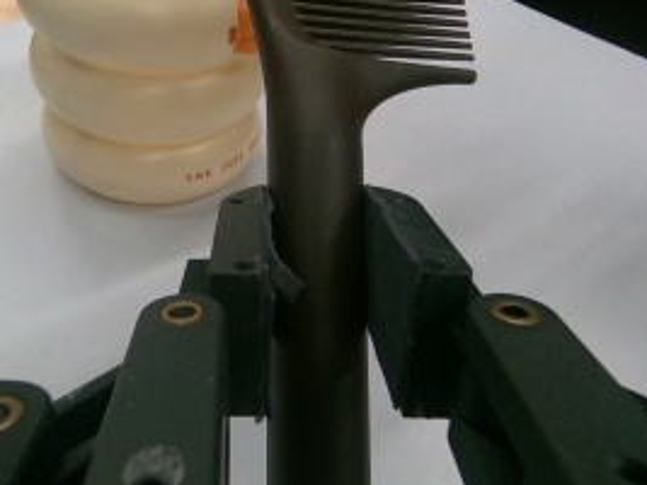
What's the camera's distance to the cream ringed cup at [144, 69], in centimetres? 18.2 centimetres
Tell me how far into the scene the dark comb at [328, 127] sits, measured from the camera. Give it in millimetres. 88 millimetres
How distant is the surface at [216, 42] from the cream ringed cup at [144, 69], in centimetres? 2.8 centimetres
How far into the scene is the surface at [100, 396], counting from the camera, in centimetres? 6.6 centimetres
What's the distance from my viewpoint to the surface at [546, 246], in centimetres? 26.7 centimetres
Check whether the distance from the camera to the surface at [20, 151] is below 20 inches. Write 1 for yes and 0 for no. 1
